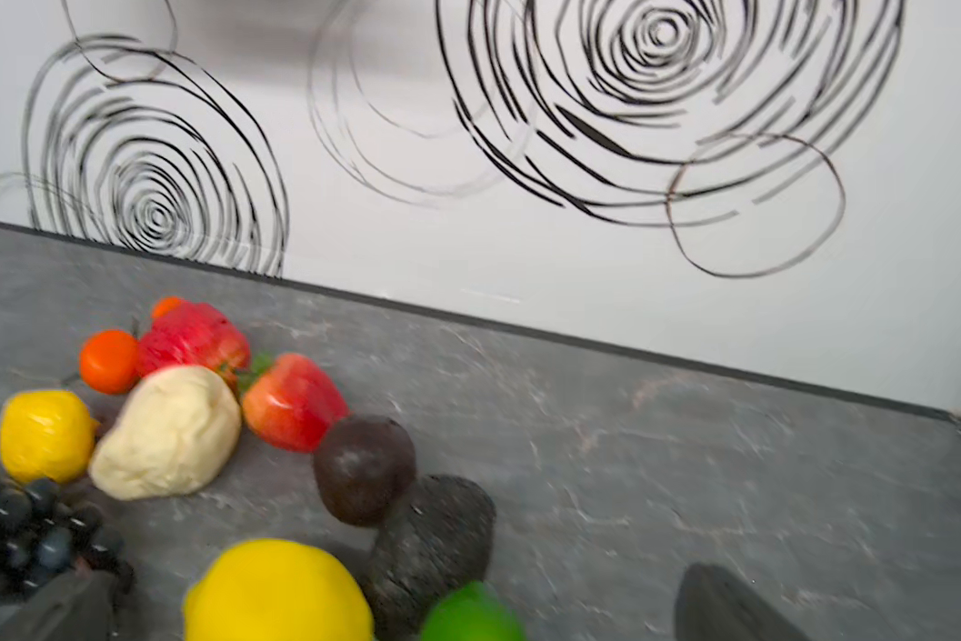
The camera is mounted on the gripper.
Q: If the yellow lemon at pixel (43, 425) were nudged slightly to the left from the camera's view, would the yellow lemon at pixel (43, 425) and the strawberry at pixel (292, 405) end up closer together or further apart?
A: further apart
Q: Sliding the yellow lemon at pixel (43, 425) away from the strawberry at pixel (292, 405)? Push it left or right, as the camera sees it?
A: left
Q: First claim: the strawberry at pixel (292, 405) is nearer the camera than the large lemon at pixel (279, 622). Second claim: the large lemon at pixel (279, 622) is nearer the camera than the strawberry at pixel (292, 405). Which is false, the second claim or the first claim?
A: the first claim
Q: If you moved straight from the lens to each object at the same pace, which trip, to the strawberry at pixel (292, 405) or the large lemon at pixel (279, 622), would be slower?
A: the strawberry
Q: If this image loads line by line from the top down, which of the strawberry at pixel (292, 405) or the large lemon at pixel (279, 622) appears on screen first?
A: the strawberry
